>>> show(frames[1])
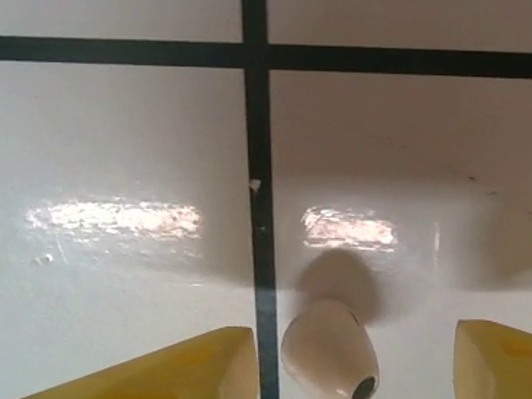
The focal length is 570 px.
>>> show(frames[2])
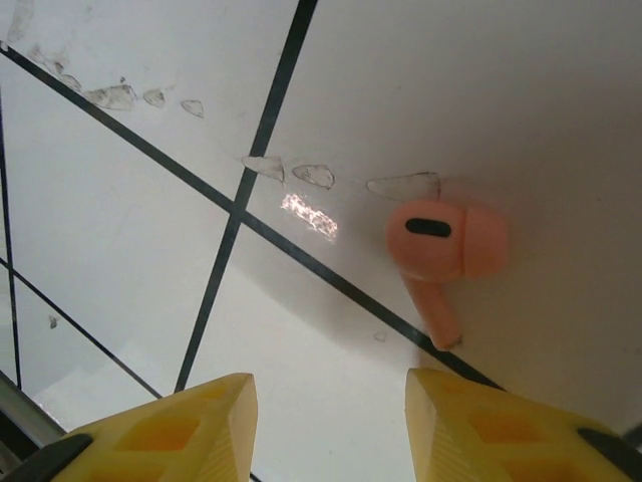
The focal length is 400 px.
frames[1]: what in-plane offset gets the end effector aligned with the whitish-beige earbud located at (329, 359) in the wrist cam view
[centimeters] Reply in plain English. The move is 0.4 centimetres left and 0.3 centimetres down.
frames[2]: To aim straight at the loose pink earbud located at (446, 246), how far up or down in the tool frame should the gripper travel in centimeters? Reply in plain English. A correction of 3.9 centimetres up.
